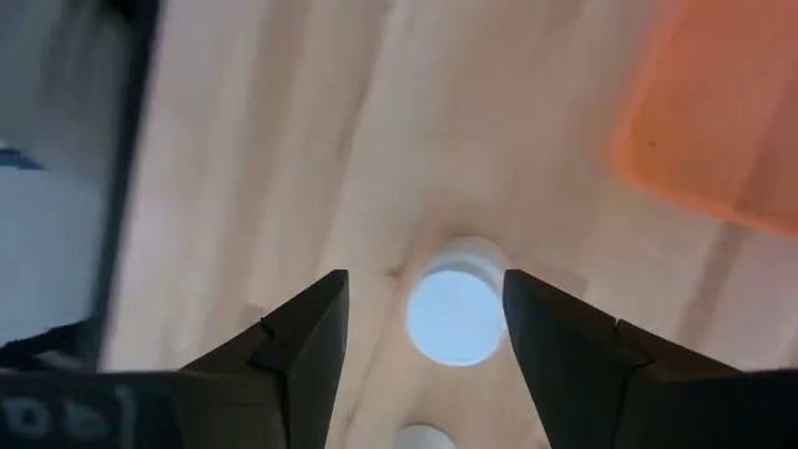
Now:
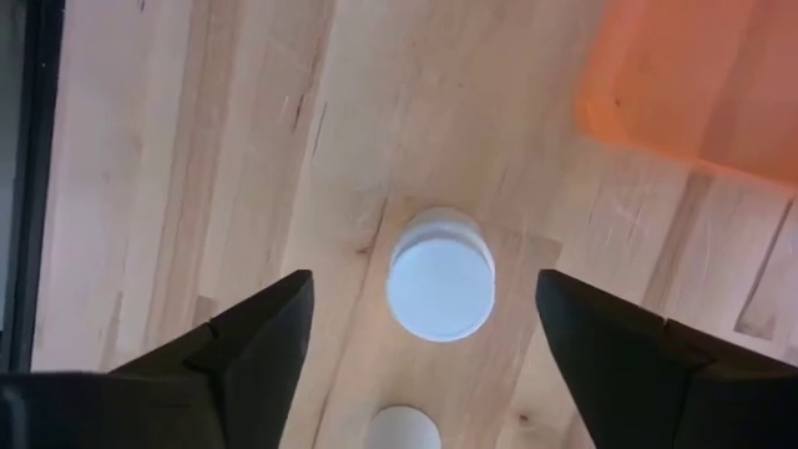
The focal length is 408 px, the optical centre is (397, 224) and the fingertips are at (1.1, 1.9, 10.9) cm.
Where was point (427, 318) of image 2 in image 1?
[443, 341]
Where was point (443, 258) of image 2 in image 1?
[458, 287]
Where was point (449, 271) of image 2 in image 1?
[463, 299]
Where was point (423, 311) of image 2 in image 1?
[436, 335]
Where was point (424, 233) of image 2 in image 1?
[449, 261]
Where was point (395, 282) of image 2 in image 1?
[412, 307]
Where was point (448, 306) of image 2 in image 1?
[460, 331]
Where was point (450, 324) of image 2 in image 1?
[462, 348]
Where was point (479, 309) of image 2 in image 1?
[489, 335]
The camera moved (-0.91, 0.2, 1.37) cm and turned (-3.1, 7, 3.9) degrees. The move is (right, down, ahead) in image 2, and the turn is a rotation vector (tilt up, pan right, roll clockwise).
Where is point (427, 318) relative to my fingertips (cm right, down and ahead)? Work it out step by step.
Same point in image 1: (443, 341)
Lens distortion: small
Without the rotation = (443, 341) rotated by (3.1, -7, -3.9) degrees = (400, 315)
Shift in x = 400 - 427 = -27 px
Pixels from centre = 400 - 397 = 3 px
Depth = (focal length × move right - pixels from centre × move ahead) / shift = (408 × (-0.91) - 3 × 1.37) / (-27) = (-371.28 - 4.11) / (-27) = -375.39 / (-27) = 13.9 cm
Right of the camera = (x - centre x) × depth / focal length = (427 - 397) × 13.9 / 408 = 1.0 cm
Down from the camera = (y - centre y) × depth / focal length = (318 - 224) × 13.9 / 408 = 3.2 cm
From the fingertips = (right, down, depth) - fingertips = (1.0, 3.2, 13.9) - (1.1, 1.9, 10.9) = (-0.1, 1.3, 3.0) cm
Would the fingertips close on that exact spot? no
